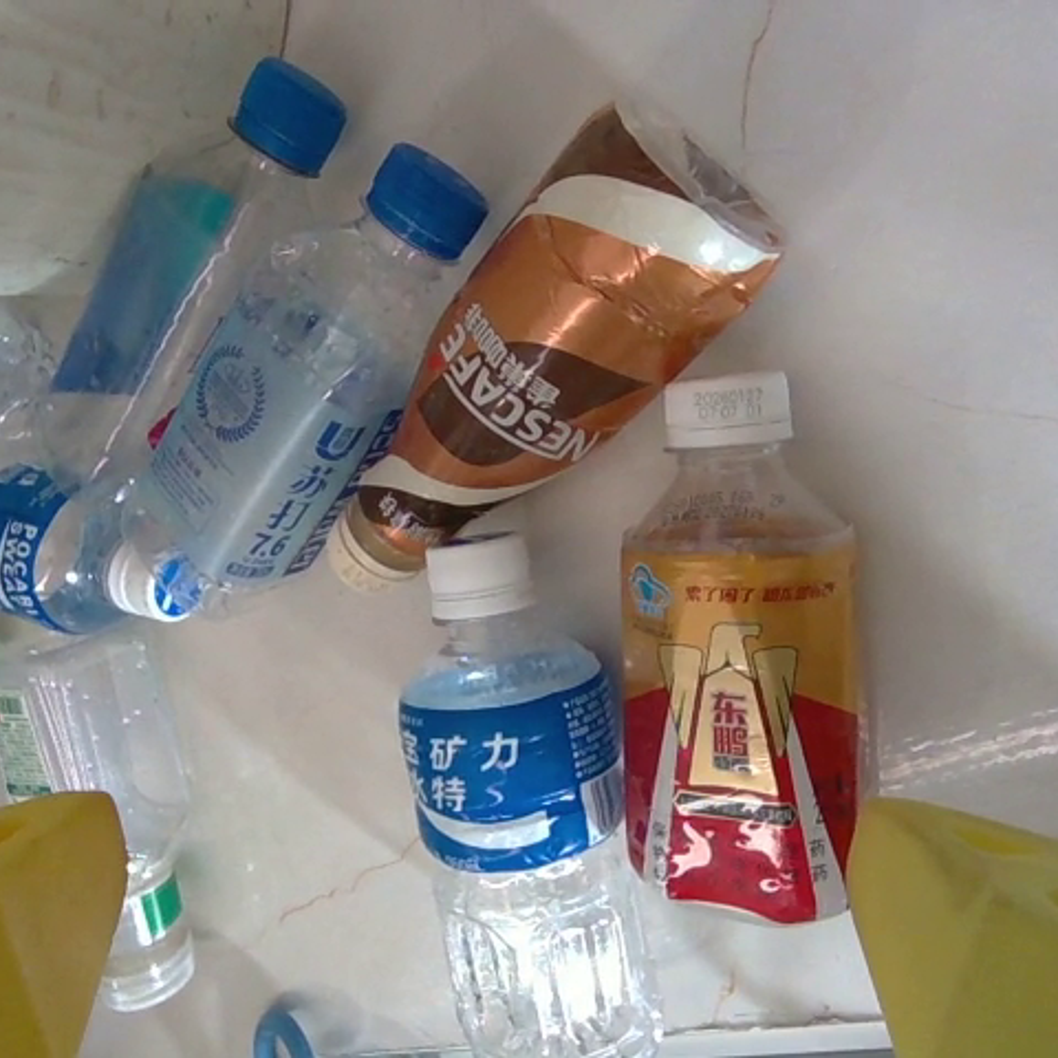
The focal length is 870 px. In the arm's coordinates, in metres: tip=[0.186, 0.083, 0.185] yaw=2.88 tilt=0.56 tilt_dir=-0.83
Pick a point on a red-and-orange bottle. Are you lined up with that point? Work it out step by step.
Red-and-orange bottle: at (735, 684)
Spot straight below the gripper: (731, 599)
Offset right in the image ≈ 0.002 m
Offset up in the image ≈ -0.020 m
Image right, in the arm's axes = (cos(yaw), sin(yaw)) = (cos(2.88), sin(2.88)) = (-0.966, 0.259)
Image up, in the arm's axes = (-sin(yaw), cos(yaw)) = (-0.259, -0.966)
Move = offset right × image right + offset up × image up = 0.002 × (-0.966, 0.259) + (-0.020) × (-0.259, -0.966) = (0.003, 0.020) m
New position = tip + move = (0.186, 0.083) + (0.003, 0.020) = (0.189, 0.103) m
Length of the move = √(0.003² + 0.020²) = 0.02022 m
Lined up (within 0.02 m)? 0.02022 ≥ 0.02, so no
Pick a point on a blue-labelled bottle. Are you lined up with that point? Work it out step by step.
Blue-labelled bottle: at (514, 816)
Spot straight below the gripper: (731, 599)
Offset right in the image ≈ -0.052 m
Offset up in the image ≈ -0.066 m
Image right, in the arm's axes = (cos(yaw), sin(yaw)) = (cos(2.88), sin(2.88)) = (-0.966, 0.259)
Image up, in the arm's axes = (-sin(yaw), cos(yaw)) = (-0.259, -0.966)
Move = offset right × image right + offset up × image up = -0.052 × (-0.966, 0.259) + (-0.066) × (-0.259, -0.966) = (0.067, 0.050) m
New position = tip + move = (0.186, 0.083) + (0.067, 0.050) = (0.253, 0.133) m
Length of the move = √(0.067² + 0.050²) = 0.084 m
Lined up (within 0.02 m)? 0.084 ≥ 0.02, so no
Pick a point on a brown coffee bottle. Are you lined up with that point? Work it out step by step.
Brown coffee bottle: at (547, 375)
Spot straight below the gripper: (731, 599)
Offset right in the image ≈ -0.045 m
Offset up in the image ≈ 0.049 m
Image right, in the arm's axes = (cos(yaw), sin(yaw)) = (cos(2.88), sin(2.88)) = (-0.966, 0.259)
Image up, in the arm's axes = (-sin(yaw), cos(yaw)) = (-0.259, -0.966)
Move = offset right × image right + offset up × image up = -0.045 × (-0.966, 0.259) + 0.049 × (-0.259, -0.966) = (0.031, -0.059) m
New position = tip + move = (0.186, 0.083) + (0.031, -0.059) = (0.217, 0.024) m
Length of the move = √(0.031² + (-0.059)²) = 0.067 m
Lined up (within 0.02 m)? 0.067 ≥ 0.02, so no
